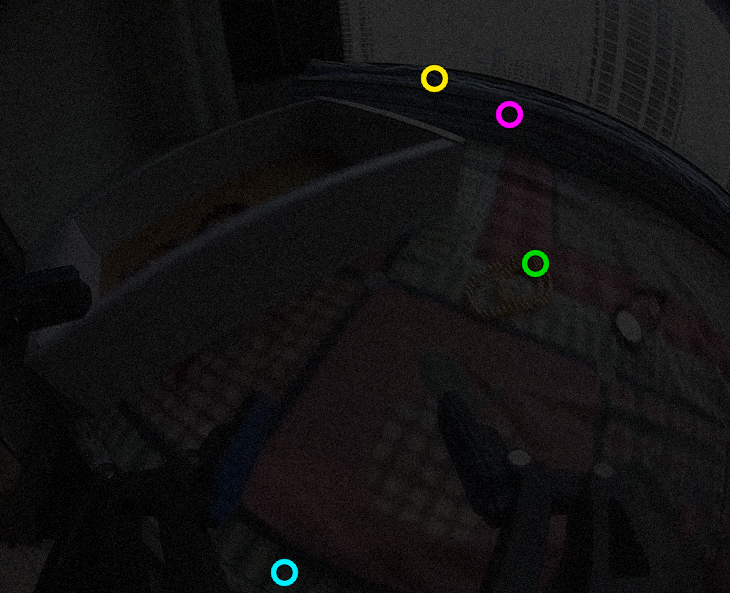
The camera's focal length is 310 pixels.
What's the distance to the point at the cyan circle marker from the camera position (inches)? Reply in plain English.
The camera is separated from the point at the cyan circle marker by 5.3 inches.
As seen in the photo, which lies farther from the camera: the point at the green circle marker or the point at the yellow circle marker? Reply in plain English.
Comparing how far the point at the green circle marker and the point at the yellow circle marker are from the camera, the farther is the point at the yellow circle marker.
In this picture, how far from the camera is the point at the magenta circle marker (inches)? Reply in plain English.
Relative to the camera, the point at the magenta circle marker sits at a depth of 18.7 inches.
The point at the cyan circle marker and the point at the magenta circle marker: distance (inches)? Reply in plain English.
The point at the cyan circle marker and the point at the magenta circle marker are 28.0 inches apart.
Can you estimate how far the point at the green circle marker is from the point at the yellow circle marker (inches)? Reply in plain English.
Straight-line distance, the point at the yellow circle marker to the point at the green circle marker: 18.3 inches.
